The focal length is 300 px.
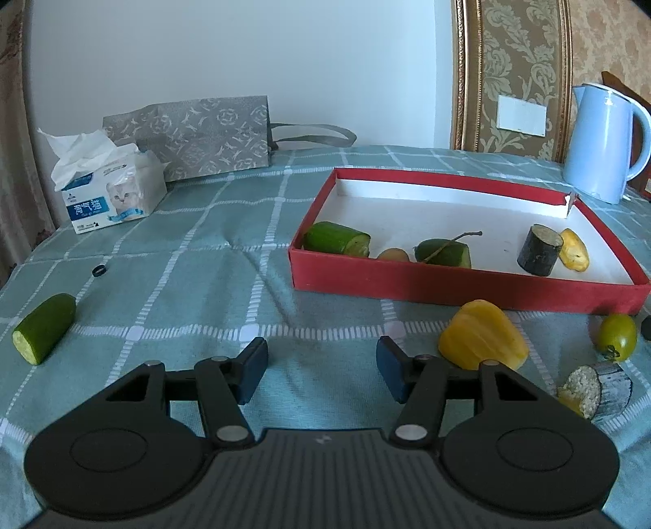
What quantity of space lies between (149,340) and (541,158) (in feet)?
3.148

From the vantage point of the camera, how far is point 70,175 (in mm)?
290

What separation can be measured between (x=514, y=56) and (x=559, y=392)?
2.612ft

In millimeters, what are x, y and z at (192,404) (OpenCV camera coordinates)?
(-68, 70, 139)

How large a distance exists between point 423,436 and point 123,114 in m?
0.565

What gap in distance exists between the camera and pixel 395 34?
22.32 inches

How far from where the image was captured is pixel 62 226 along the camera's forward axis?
363 mm

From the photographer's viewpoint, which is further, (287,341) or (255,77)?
(255,77)

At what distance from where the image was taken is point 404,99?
2.184ft

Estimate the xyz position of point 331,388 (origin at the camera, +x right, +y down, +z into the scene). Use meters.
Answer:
(0.005, 0.061, 0.152)

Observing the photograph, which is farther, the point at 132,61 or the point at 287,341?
the point at 132,61

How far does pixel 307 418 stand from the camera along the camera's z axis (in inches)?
5.42

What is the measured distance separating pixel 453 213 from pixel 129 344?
326 mm

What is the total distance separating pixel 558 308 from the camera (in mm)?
178

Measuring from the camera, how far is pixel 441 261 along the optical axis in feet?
0.659

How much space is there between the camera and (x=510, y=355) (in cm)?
13.4

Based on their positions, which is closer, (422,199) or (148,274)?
(148,274)

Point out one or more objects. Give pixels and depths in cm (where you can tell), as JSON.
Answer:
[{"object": "grey patterned bag", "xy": [191, 136], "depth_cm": 41.4}, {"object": "tissue box", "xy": [109, 191], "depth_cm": 30.8}, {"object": "small black ring", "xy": [98, 270]}, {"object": "checked green tablecloth", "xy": [195, 260], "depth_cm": 25.4}]
